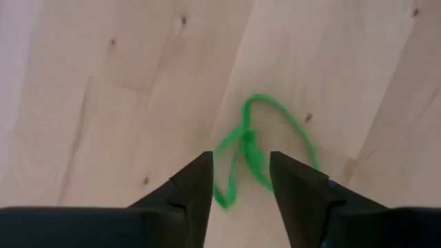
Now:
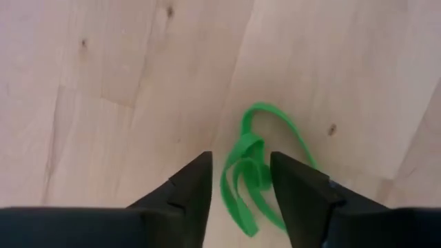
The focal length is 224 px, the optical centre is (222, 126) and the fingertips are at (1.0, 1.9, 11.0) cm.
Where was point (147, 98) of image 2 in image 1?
[160, 89]
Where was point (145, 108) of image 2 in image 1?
[157, 98]
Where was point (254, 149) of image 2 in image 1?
[249, 135]
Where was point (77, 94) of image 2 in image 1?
[102, 83]
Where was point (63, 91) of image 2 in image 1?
[91, 81]
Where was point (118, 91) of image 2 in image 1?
[136, 82]
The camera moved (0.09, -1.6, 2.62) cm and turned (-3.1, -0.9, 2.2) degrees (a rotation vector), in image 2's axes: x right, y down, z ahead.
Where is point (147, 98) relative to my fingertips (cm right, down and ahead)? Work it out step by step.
Match in image 1: (160, 89)
Lens distortion: small
With the camera's turn undone = (160, 89) rotated by (3.1, 0.9, -2.2) degrees = (162, 79)
Parallax in y = 79 - 98 = -19 px
Pixels from centre = 79 - 126 = -47 px
Depth = (focal length · move down - pixels from centre · move ahead) / parallax = (224 · (-1.6) - (-47) · 2.62) / (-19) = (-358.4 - (-123.14)) / (-19) = -235.26 / (-19) = 12.4 cm
Right of the camera = (x - centre x) · depth / focal length = (147 - 222) · 12.4 / 224 = -4.2 cm
Down from the camera = (y - centre y) · depth / focal length = (98 - 126) · 12.4 / 224 = -1.6 cm
Offset = (right, down, depth) - fingertips = (-4.2, -1.6, 12.4) - (1.0, 1.9, 11.0) = (-5.2, -3.5, 1.4) cm
Would closing now pinch that exact spot? no
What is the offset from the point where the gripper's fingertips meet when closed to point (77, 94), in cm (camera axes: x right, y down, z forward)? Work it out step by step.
Match in image 1: (102, 83)
Lens distortion: small
With the camera's turn undone = (102, 83) rotated by (3.1, 0.9, -2.2) degrees = (103, 75)
Parallax in x = 103 - 77 = 26 px
Pixels from centre = 103 - 222 = -119 px
Depth = (focal length · move right - pixels from centre · move ahead) / parallax = (224 · 0.09 - (-119) · 2.62) / 26 = (20.16 - (-311.78)) / 26 = 331.94 / 26 = 12.8 cm
Right of the camera = (x - centre x) · depth / focal length = (77 - 222) · 12.8 / 224 = -8.3 cm
Down from the camera = (y - centre y) · depth / focal length = (94 - 126) · 12.8 / 224 = -1.8 cm
Offset = (right, down, depth) - fingertips = (-8.3, -1.8, 12.8) - (1.0, 1.9, 11.0) = (-9.3, -3.7, 1.8) cm
Would closing now pinch that exact spot? no
